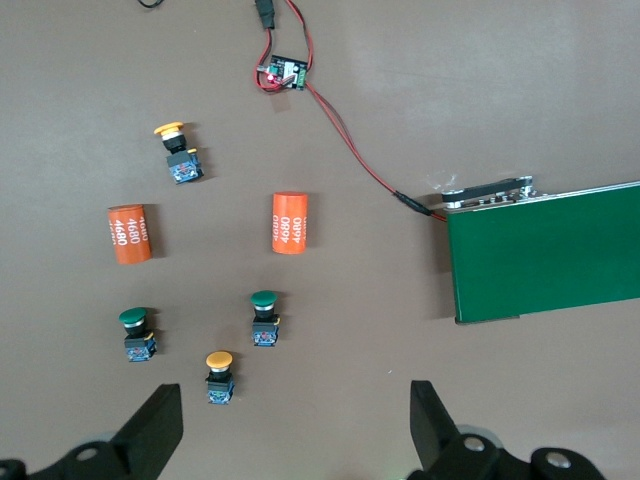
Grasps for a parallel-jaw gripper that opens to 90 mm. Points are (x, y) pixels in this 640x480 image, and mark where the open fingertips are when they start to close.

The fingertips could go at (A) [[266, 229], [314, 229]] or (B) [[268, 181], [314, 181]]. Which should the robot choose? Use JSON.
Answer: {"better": "A", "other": "slips"}

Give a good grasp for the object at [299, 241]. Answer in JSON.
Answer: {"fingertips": [[268, 220], [314, 221]]}

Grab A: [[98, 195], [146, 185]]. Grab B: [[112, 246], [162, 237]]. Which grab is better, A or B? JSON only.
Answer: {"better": "B", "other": "misses"}

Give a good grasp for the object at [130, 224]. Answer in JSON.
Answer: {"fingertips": [[110, 234], [161, 229]]}

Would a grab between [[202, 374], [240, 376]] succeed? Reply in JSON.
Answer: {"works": true}

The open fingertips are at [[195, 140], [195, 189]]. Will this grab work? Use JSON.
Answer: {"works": true}

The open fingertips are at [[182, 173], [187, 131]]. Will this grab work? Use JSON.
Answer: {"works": false, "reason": "too_narrow"}

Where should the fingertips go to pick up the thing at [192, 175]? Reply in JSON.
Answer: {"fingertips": [[171, 121], [197, 183]]}

